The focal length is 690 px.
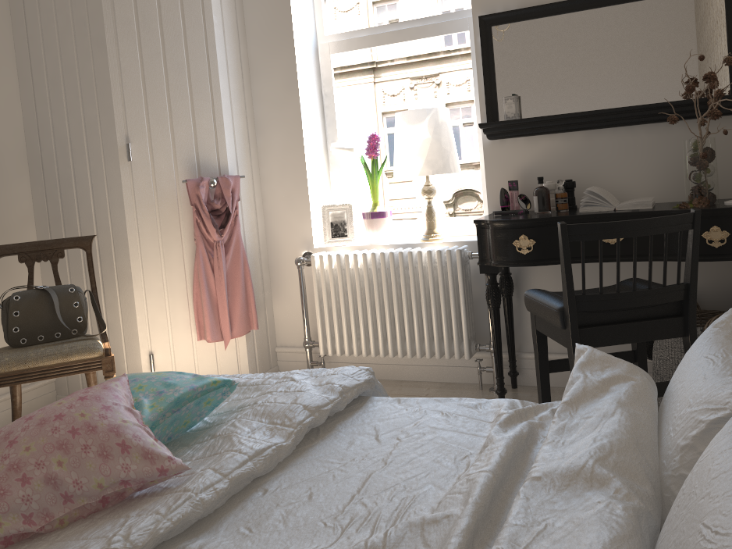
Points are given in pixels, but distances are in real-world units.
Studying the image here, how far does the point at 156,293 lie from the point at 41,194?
0.81 metres

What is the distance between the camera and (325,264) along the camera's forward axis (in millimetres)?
3478

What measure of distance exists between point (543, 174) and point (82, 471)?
95.1 inches

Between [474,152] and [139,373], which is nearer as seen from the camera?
[139,373]

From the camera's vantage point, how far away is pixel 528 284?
322 cm

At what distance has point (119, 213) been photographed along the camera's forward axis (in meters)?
3.31

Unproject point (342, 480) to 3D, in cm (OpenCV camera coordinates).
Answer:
(-5, 39, 136)

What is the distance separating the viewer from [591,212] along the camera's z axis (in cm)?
278

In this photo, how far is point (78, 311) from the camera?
2912mm

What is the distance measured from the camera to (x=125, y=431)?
1.31 metres

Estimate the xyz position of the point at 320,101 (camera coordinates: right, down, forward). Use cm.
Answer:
(-25, -96, 375)

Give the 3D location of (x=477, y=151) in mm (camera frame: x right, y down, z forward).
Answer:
(566, -624, 3465)

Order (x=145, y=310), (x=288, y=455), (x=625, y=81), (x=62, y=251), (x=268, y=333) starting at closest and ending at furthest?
1. (x=288, y=455)
2. (x=625, y=81)
3. (x=62, y=251)
4. (x=145, y=310)
5. (x=268, y=333)

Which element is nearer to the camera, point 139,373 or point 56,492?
point 56,492

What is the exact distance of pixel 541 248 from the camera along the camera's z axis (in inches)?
109

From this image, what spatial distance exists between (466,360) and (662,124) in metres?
1.40

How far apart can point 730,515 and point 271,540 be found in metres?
0.71

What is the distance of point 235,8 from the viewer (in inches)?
139

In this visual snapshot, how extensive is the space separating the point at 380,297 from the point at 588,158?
117 cm

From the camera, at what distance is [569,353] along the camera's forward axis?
2.21m

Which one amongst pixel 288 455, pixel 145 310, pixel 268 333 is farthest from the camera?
pixel 268 333

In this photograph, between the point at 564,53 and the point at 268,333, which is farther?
the point at 268,333

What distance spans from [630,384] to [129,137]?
2.64m
